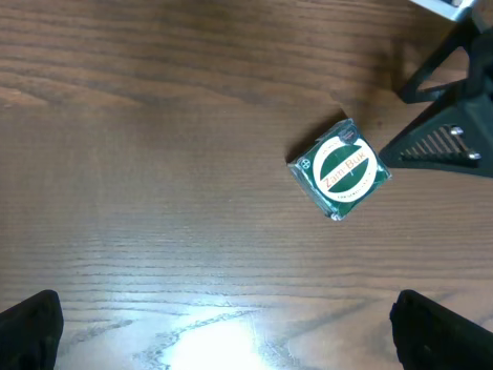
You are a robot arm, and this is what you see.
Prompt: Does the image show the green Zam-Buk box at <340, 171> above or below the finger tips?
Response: Above.

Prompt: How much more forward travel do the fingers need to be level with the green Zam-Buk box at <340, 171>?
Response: Around 19.2 centimeters.

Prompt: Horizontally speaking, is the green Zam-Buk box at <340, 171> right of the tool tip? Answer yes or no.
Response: Yes.

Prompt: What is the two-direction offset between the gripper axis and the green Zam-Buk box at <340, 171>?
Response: Right: 9.6 centimeters, then down: 3.9 centimeters.

